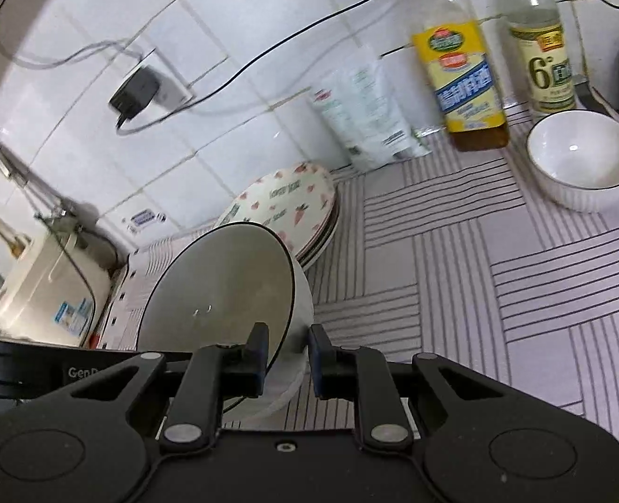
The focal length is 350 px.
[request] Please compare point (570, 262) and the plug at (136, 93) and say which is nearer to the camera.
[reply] point (570, 262)
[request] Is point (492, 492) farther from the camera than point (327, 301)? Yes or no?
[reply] no
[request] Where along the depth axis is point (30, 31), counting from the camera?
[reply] 12.9 inches
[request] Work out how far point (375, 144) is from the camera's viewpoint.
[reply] 16.3 inches
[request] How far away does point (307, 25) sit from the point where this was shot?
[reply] 14.1 inches
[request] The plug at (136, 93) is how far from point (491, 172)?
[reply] 17.2 inches
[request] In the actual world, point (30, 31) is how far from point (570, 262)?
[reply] 29.7 inches
